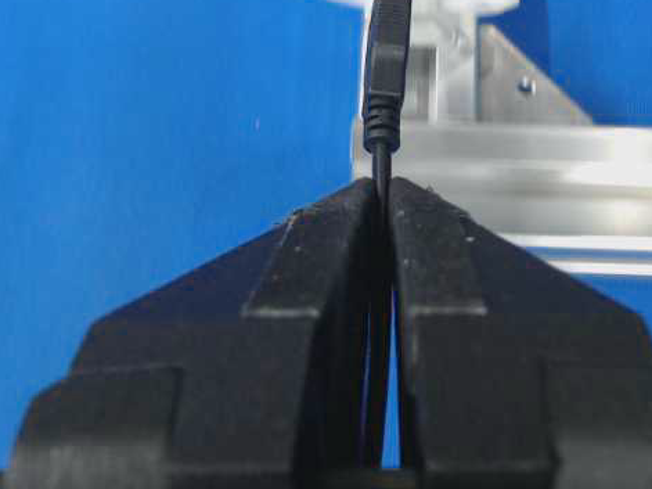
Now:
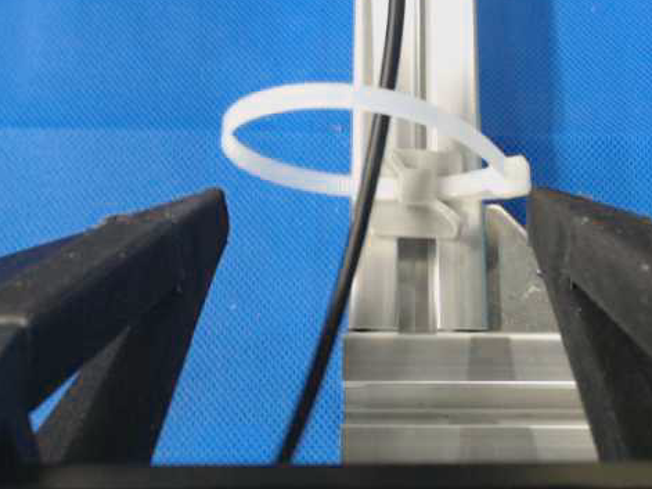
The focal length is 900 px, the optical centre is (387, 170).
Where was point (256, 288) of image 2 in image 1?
[278, 108]
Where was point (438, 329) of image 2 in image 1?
[435, 119]
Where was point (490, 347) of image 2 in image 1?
[480, 134]
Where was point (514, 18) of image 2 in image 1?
out of view
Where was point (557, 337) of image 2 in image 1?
[538, 128]
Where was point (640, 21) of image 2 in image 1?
out of view
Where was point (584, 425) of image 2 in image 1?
[559, 200]
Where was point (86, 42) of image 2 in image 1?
out of view
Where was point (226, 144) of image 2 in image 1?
out of view
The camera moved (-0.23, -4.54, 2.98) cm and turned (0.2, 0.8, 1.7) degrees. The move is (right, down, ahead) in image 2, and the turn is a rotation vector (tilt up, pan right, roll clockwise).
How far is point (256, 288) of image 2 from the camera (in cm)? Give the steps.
Same point in image 1: (278, 108)
Lens distortion: small
With the camera's turn undone = (278, 108) rotated by (-0.2, -0.8, -1.7) degrees = (264, 114)
Shift in y = 114 - 288 = -174 px
Pixels from centre = 114 - 170 = -56 px
Depth = (focal length * move down - pixels from centre * move ahead) / shift = (900 * (-4.54) - (-56) * 2.98) / (-174) = (-4086 - (-166.88)) / (-174) = -3919.12 / (-174) = 22.5 cm
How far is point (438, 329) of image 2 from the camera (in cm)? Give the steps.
Same point in image 1: (435, 119)
Lens distortion: small
With the camera's turn undone = (435, 119) rotated by (-0.2, -0.8, -1.7) degrees = (421, 121)
Shift in y = 121 - 329 = -208 px
Pixels from centre = 121 - 170 = -49 px
Depth = (focal length * move down - pixels from centre * move ahead) / shift = (900 * (-4.54) - (-49) * 2.98) / (-208) = (-4086 - (-146.02)) / (-208) = -3939.98 / (-208) = 18.9 cm
